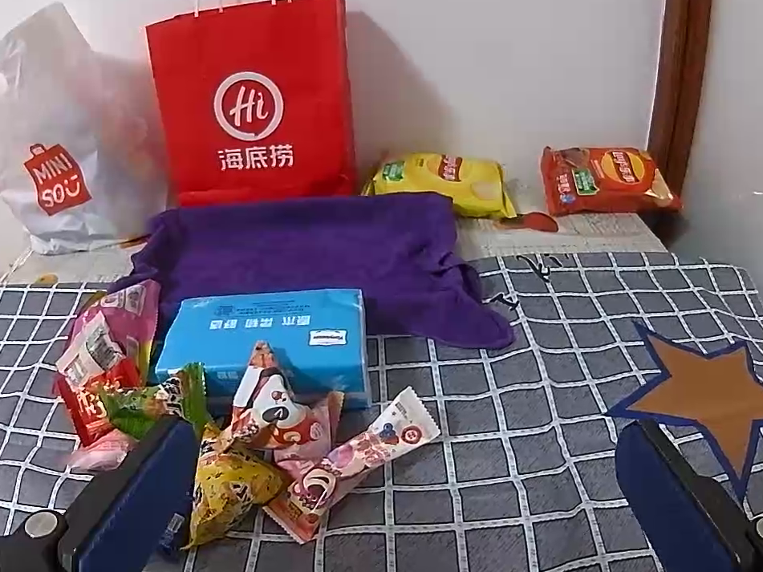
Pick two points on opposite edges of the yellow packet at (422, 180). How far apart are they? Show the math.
Real size ≈ 16.7 cm
Endpoints: (374, 174), (506, 192)
Size in the image = sqrt((506 - 374)^2 + (192 - 174)^2) = 133 px
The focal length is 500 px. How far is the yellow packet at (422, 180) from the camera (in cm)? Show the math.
Depth = focal length * real size / size in the image = 500 * 16.7 / 133 = 62.8 cm
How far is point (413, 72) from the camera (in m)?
0.63
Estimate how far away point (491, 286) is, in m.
0.48
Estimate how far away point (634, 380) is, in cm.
36.9
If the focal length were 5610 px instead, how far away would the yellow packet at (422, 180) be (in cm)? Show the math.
Depth = focal length * real size / size in the image = 5610 * 16.7 / 133 = 704.4 cm
